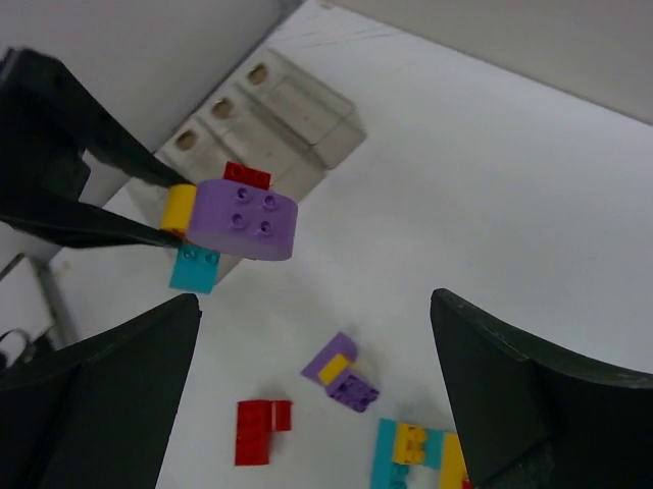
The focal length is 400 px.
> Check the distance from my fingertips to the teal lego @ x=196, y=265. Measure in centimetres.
approx. 17.4cm
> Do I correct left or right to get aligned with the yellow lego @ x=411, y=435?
right
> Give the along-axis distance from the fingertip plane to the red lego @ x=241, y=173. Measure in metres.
approx. 0.125m
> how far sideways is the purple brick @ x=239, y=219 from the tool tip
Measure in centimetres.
4.3cm to the left
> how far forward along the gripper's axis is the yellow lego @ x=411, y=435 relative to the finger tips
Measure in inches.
approx. 0.6in
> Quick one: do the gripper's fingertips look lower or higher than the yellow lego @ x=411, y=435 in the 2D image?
higher
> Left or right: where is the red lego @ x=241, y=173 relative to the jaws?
left
